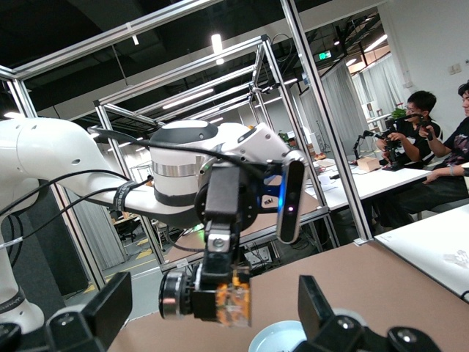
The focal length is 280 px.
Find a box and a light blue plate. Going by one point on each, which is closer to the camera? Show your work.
Box: pixel (367, 164), depth ≈ 250.1 cm
Light blue plate: pixel (281, 336), depth ≈ 80.0 cm
Depths: 80.0 < 250.1
Closer to the camera: light blue plate
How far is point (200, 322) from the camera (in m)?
1.043
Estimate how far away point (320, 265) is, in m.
1.138
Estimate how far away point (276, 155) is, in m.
0.325
